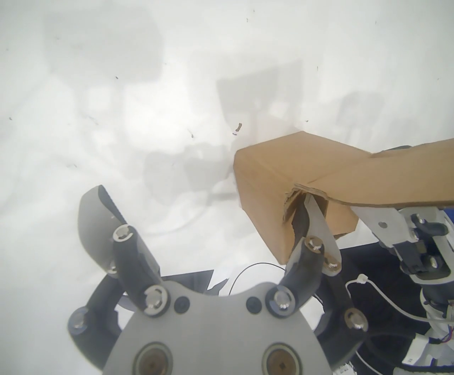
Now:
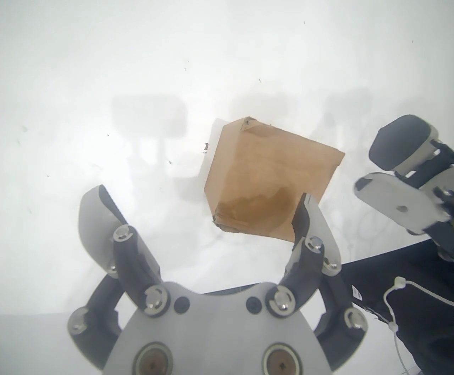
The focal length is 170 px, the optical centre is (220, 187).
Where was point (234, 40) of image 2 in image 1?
[309, 8]
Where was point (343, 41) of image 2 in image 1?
[395, 57]
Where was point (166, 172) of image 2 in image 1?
[184, 146]
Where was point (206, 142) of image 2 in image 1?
[240, 122]
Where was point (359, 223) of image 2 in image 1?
hidden
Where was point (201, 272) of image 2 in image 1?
[191, 255]
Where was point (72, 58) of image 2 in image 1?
out of view
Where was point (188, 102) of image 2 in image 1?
[235, 65]
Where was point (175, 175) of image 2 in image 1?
[194, 153]
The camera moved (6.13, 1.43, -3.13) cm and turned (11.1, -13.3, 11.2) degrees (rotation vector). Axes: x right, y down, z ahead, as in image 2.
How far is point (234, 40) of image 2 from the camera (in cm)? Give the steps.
Same point in image 1: (309, 8)
Lens distortion: too large to triangulate
Depth by eye ≈ 16.6 cm
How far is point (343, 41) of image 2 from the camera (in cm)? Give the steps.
Same point in image 1: (395, 57)
Lens distortion: too large to triangulate
Depth by eye ≈ 18.1 cm
